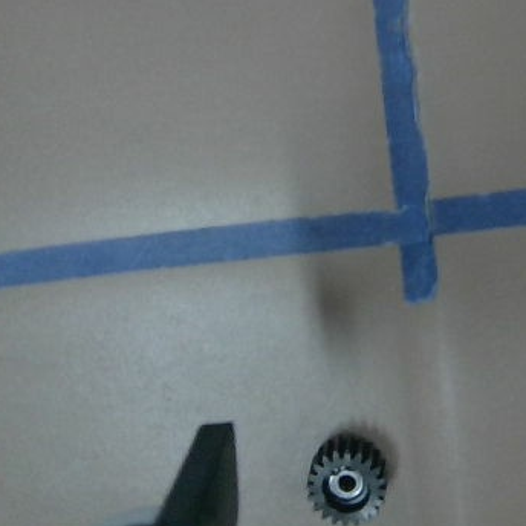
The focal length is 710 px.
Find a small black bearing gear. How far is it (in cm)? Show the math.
Position in the image: (346, 474)
Opposite edges: (347, 435), (347, 525)
Apparent size = 525 - 435 = 90 px
Actual size ≈ 2.3 cm
Depth = focal length * actual size / apparent size = 710 * 2.3 / 90 = 18.1 cm
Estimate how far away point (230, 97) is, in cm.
19.4
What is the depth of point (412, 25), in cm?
18.9
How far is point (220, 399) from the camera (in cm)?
20.3
